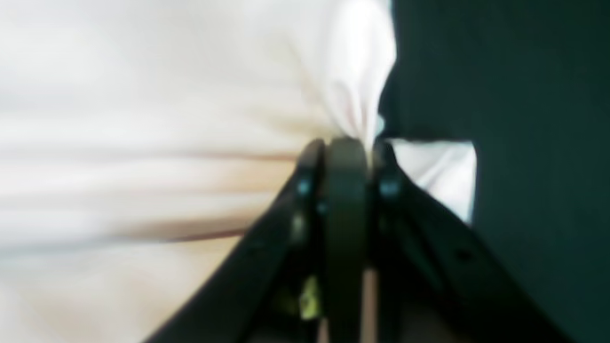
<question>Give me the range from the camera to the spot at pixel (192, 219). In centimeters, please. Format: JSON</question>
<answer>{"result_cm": 14.3}</answer>
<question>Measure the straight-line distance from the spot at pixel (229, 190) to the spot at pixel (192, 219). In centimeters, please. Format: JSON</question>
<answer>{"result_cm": 1.4}</answer>
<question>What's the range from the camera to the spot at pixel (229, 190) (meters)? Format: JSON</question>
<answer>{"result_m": 0.143}</answer>
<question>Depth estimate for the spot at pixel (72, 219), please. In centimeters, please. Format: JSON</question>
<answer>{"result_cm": 14.6}</answer>
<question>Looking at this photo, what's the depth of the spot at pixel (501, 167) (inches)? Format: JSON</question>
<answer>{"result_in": 6.5}</answer>
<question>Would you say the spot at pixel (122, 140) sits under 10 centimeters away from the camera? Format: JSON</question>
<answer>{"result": false}</answer>
